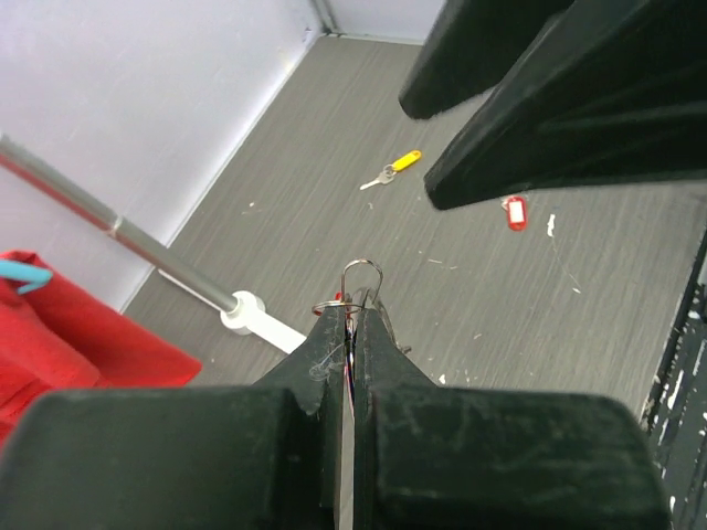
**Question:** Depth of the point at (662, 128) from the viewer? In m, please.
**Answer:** About 0.101 m from the camera.

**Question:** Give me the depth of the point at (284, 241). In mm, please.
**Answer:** Maybe 659 mm.

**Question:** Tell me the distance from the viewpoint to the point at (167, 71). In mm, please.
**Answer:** Somewhere near 661 mm.

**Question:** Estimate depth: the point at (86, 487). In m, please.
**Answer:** About 0.031 m.

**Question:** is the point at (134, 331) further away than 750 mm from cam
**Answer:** no

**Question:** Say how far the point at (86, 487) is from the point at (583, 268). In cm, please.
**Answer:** Around 54.9 cm.

